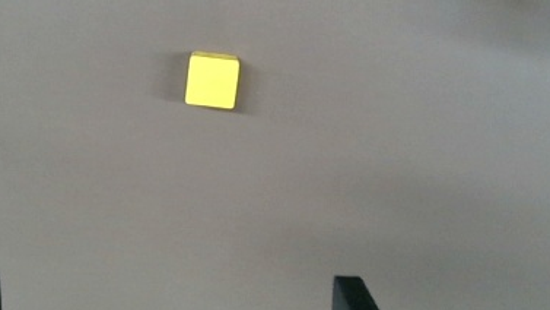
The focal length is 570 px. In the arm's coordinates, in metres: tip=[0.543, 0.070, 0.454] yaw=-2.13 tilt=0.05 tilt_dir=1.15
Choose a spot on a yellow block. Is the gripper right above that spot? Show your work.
Yellow block: pixel (210, 82)
Spot straight below the gripper: (214, 92)
Gap right in the image ~ -0.004 m
Gap up in the image ~ 0.010 m
Image right, in the arm's axes = (cos(yaw), sin(yaw)) = (cos(-2.13), sin(-2.13)) = (-0.531, -0.848)
Image up, in the arm's axes = (-sin(yaw), cos(yaw)) = (0.848, -0.531)
Move = gap right * image right + gap up * image up = -0.004 * (-0.531, -0.848) + 0.010 * (0.848, -0.531) = (0.011, -0.002) m
New position = tip + move = (0.543, 0.070) + (0.011, -0.002) = (0.554, 0.068) m
Length of the move = sqrt(0.011**2 + (-0.002)**2) = 0.011 m
Lined up (within 0.02 m)? 0.011 < 0.02, so yes
